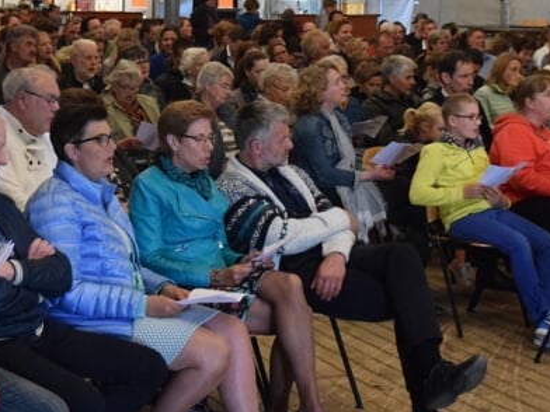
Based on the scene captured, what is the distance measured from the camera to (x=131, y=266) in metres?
4.10

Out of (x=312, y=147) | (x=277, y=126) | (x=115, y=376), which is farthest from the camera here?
(x=312, y=147)

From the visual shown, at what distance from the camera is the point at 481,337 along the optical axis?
20.4 ft

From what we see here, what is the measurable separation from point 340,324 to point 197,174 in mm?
2208

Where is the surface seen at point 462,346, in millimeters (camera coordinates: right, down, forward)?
(797, 599, 6014)

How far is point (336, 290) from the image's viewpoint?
4610 mm

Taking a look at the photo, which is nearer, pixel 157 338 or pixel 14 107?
pixel 157 338

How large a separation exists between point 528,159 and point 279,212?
6.24ft

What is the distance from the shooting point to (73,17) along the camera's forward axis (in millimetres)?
14512

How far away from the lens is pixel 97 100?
14.0 ft

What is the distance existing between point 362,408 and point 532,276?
4.15 feet

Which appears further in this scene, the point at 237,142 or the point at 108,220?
the point at 237,142

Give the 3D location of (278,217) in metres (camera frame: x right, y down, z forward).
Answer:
(0.01, 0.04, 4.65)

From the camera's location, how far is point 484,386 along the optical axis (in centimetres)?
546

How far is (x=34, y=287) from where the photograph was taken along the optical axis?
148 inches

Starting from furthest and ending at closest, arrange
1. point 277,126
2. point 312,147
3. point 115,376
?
1. point 312,147
2. point 277,126
3. point 115,376

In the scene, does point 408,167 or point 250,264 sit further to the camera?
point 408,167

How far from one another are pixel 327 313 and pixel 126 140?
2.13 metres

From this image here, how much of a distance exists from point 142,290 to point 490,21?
17033 mm

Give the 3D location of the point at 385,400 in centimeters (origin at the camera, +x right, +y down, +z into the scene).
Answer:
(40, 71, 516)

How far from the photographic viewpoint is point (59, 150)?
4146 mm

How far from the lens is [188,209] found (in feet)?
14.3

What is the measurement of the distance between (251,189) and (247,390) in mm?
826
